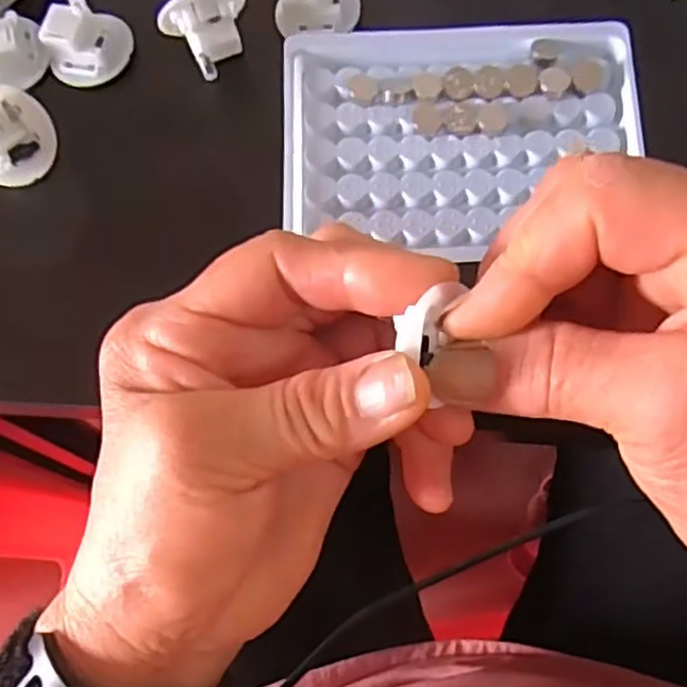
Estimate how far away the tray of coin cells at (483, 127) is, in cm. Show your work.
Endpoints: (284, 152), (642, 138)
Real size ≈ 13.3 cm
Size in the image = √((642 − 284)² + (152 − 138)²) = 358 px
Focal length ≈ 720 px
Distance from the camera = focal length × real size / size in the image = 720 × 13.3 / 358 = 26.7 cm
